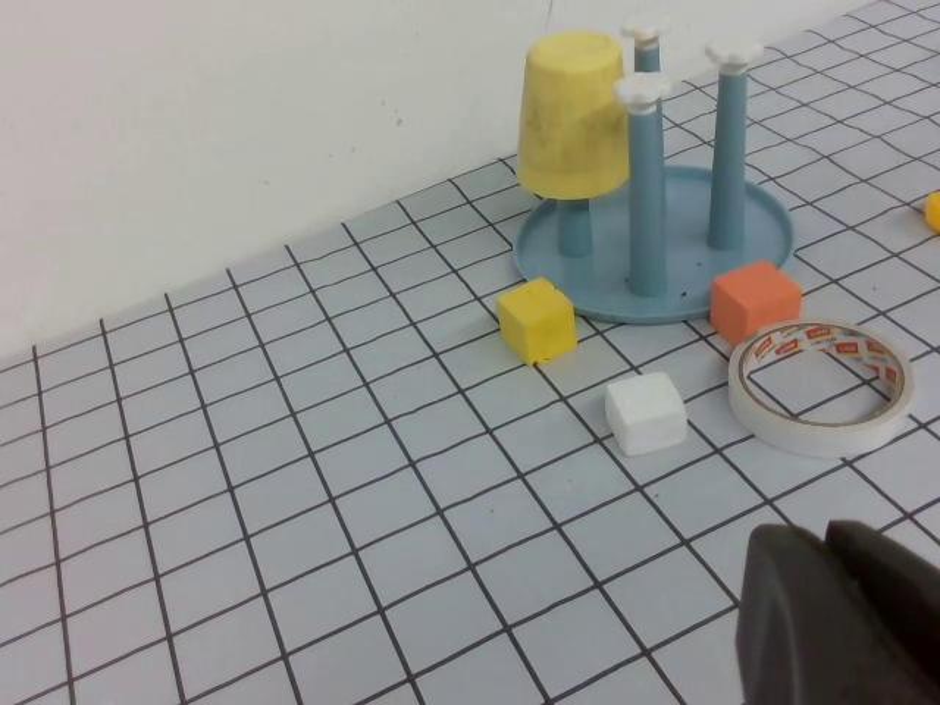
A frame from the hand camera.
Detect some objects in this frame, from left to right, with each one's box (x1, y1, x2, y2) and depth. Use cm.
- yellow object: [496, 278, 577, 366], 52.5 cm
- yellow object: [518, 32, 629, 200], 53.6 cm
- white cube: [605, 373, 687, 457], 46.2 cm
- orange cube: [711, 261, 802, 345], 51.1 cm
- white tape roll: [728, 320, 914, 458], 51.3 cm

